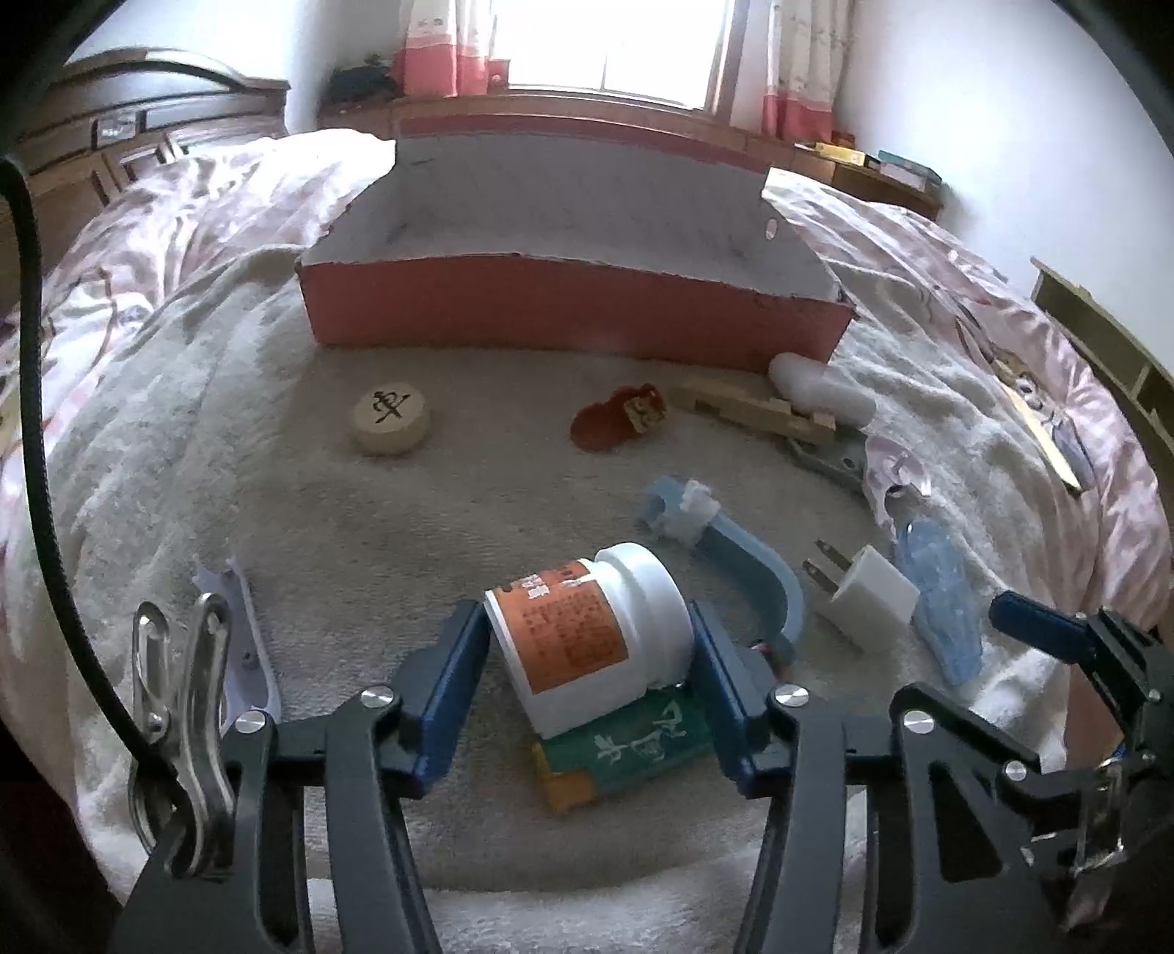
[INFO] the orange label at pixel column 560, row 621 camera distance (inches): 3.7
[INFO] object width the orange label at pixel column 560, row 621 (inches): 0.9
